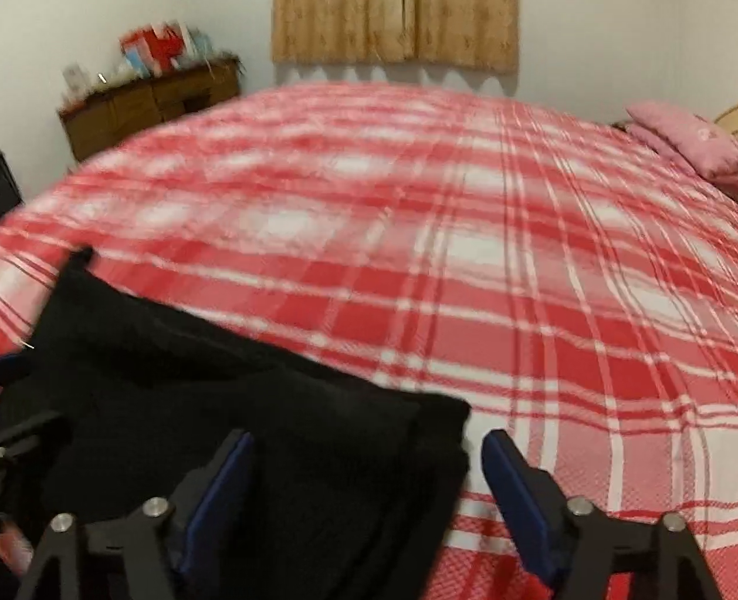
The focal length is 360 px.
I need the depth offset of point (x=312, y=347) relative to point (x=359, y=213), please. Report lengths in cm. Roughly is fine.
-13 centimetres
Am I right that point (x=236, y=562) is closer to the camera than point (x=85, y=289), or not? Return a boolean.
True
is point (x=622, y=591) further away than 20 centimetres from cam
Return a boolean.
False
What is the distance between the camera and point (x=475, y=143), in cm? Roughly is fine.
52 centimetres
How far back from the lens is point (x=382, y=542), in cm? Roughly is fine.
10 centimetres
